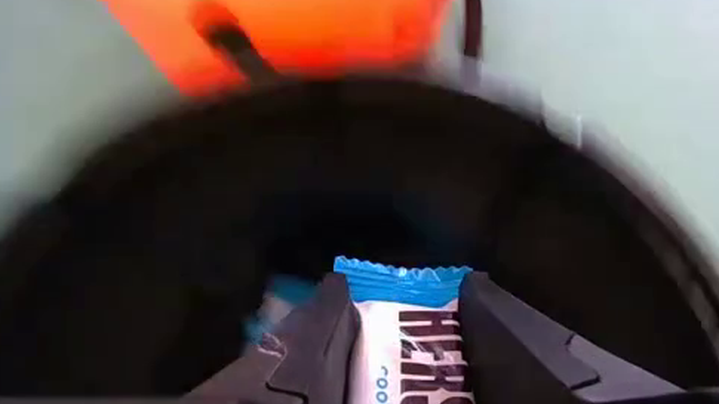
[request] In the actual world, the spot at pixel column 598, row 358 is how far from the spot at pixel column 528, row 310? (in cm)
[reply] approx. 1.9 centimetres
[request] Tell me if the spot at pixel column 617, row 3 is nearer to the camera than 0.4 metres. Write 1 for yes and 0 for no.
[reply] 1
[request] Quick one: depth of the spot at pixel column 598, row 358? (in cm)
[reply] approx. 6.7 centimetres
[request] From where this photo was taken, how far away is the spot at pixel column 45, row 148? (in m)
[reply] approx. 0.275 metres
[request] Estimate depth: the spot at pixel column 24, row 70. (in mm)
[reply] approx. 298 millimetres
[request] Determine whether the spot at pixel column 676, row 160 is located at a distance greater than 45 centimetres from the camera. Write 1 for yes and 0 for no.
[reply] 0
